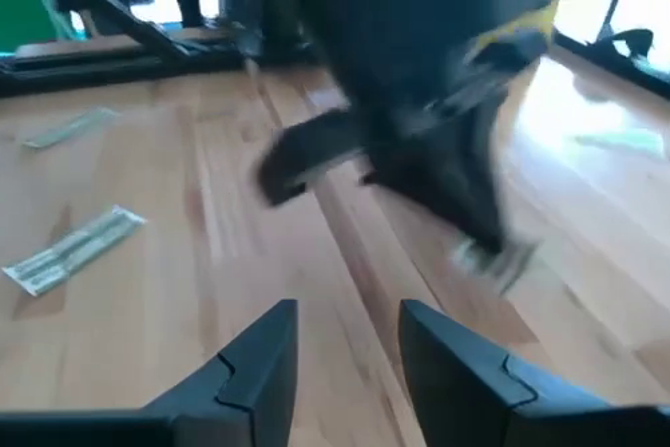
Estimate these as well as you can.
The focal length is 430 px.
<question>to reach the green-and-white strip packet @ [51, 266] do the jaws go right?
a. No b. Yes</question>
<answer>a</answer>
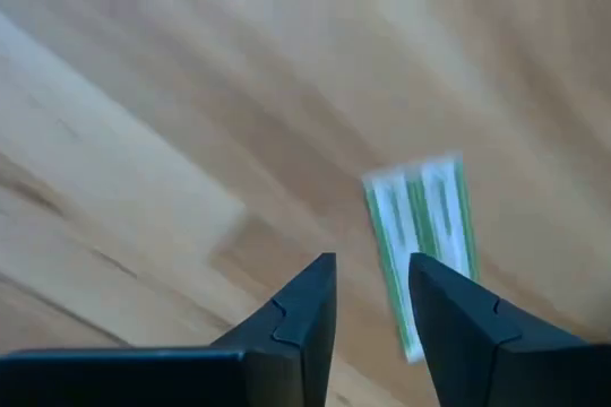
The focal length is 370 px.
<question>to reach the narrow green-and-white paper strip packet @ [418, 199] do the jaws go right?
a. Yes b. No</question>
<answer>a</answer>
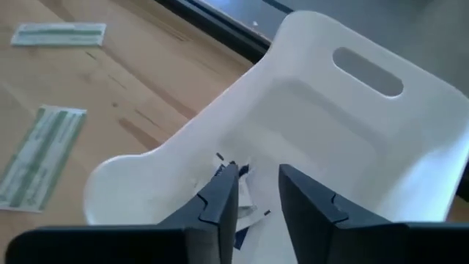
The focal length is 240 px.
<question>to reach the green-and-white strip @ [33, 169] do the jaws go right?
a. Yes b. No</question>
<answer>b</answer>
